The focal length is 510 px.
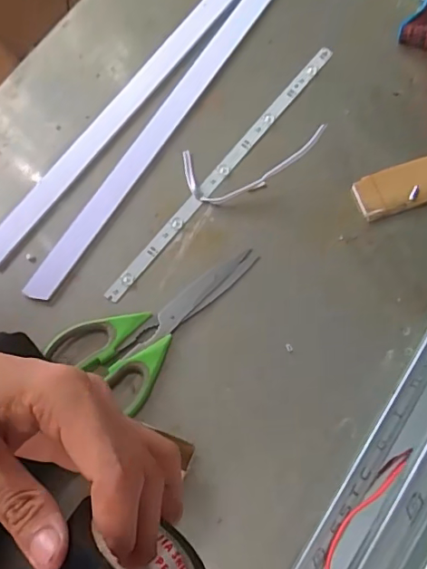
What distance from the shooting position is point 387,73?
59.8cm

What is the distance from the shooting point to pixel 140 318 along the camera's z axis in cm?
48.6

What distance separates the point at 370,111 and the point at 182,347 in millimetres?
315

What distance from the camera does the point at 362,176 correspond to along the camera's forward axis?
55.0 cm

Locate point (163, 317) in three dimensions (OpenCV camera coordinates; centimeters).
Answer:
(-4.8, 3.3, 48.7)

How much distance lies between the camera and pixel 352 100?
0.58m

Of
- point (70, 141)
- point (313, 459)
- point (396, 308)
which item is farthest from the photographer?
point (70, 141)

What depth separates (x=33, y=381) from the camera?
0.634ft

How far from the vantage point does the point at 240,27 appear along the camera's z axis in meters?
0.62

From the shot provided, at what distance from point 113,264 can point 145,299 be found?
0.168ft

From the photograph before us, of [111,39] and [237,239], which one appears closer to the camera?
[237,239]

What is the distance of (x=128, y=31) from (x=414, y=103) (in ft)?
1.05

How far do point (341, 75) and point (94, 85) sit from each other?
26.3 centimetres

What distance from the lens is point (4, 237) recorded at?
0.52 metres

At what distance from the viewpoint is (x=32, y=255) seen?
20.03 inches

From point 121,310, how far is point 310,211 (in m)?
0.21

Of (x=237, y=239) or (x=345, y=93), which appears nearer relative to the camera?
(x=237, y=239)

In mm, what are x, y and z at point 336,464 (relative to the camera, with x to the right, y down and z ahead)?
(109, 160, 440)

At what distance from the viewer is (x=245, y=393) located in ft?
1.53

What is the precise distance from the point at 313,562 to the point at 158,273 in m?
0.30

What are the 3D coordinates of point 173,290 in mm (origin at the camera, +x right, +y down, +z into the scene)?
(-39, 8, 494)

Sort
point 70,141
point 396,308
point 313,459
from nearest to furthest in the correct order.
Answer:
point 313,459, point 396,308, point 70,141

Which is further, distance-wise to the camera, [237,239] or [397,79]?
[397,79]
